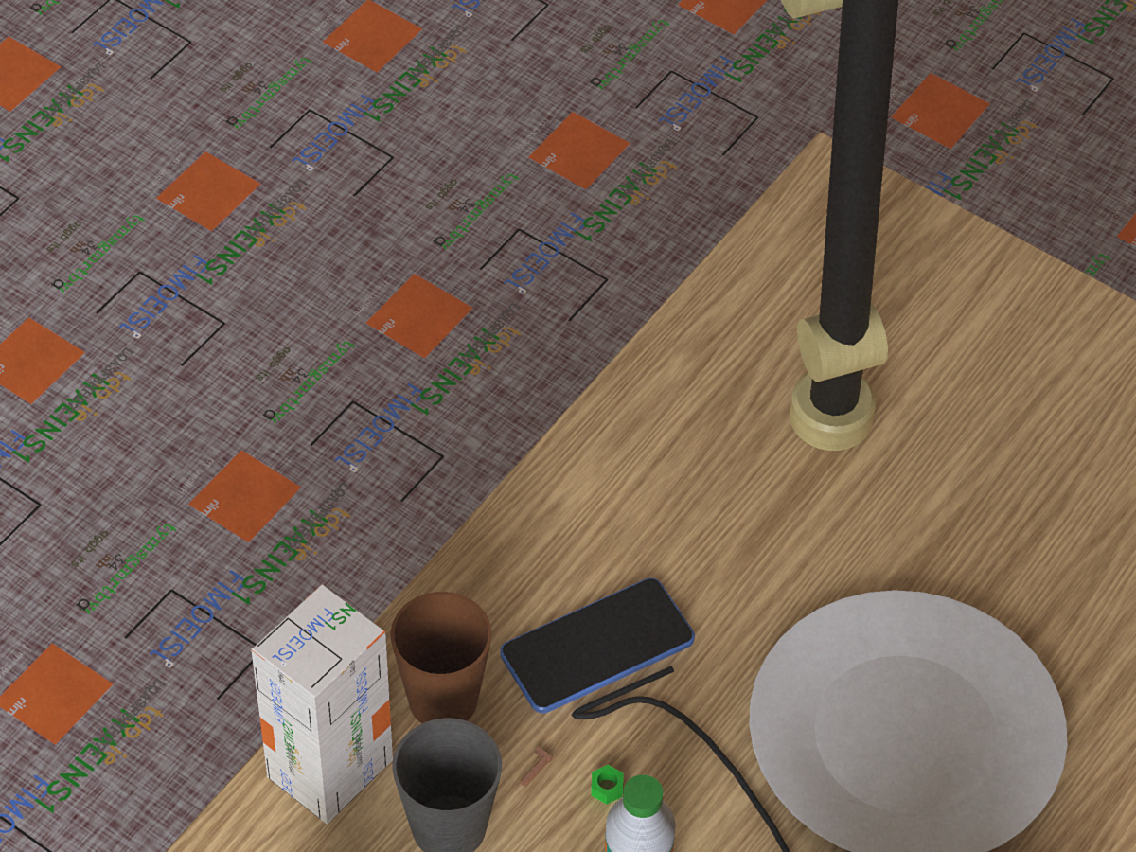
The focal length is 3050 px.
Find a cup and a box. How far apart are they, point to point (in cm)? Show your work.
Cup: at (441, 654), depth ≈ 252.8 cm
Box: at (324, 702), depth ≈ 232.1 cm
Difference in the image plane ≈ 8.4 cm
Depth difference = 252.8 - 232.1 = 20.7 cm
Distance = √(difference in the image plane² + depth difference²) = √(8.4² + 20.7²) = 22.3 cm
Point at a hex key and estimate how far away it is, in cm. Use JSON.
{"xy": [538, 766], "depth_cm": 249.0}
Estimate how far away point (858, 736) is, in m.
2.514
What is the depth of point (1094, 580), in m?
2.614
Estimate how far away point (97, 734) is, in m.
3.308
